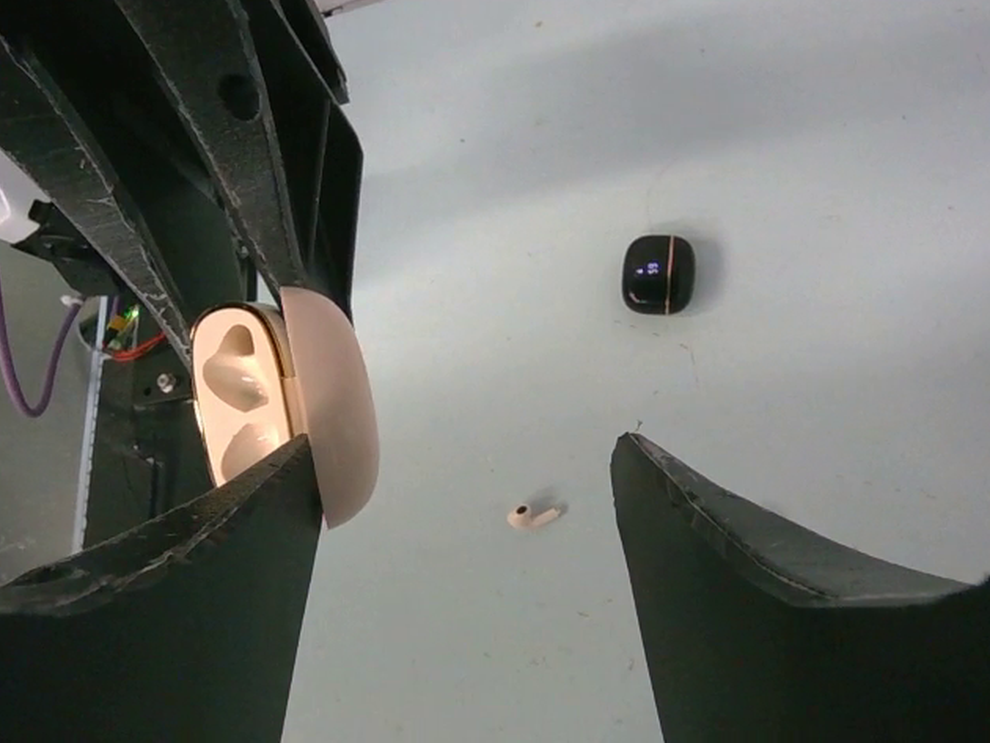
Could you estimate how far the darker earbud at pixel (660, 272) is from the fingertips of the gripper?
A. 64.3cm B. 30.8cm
B

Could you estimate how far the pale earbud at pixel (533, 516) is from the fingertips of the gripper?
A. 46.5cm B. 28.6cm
B

